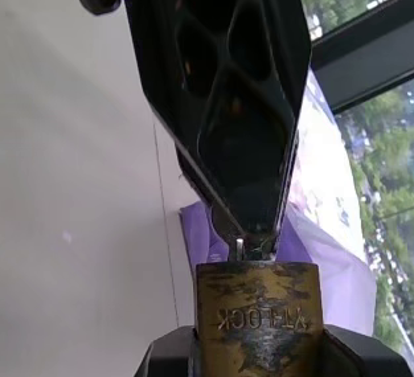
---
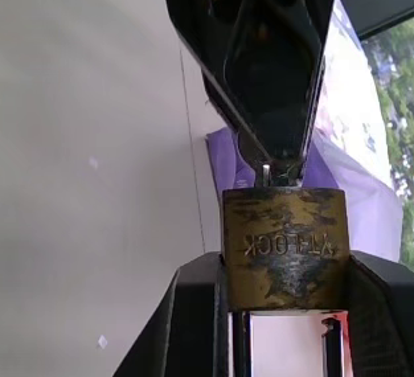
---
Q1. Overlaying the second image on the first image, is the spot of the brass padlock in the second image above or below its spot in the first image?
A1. Above

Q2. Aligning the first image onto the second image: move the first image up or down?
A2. Up

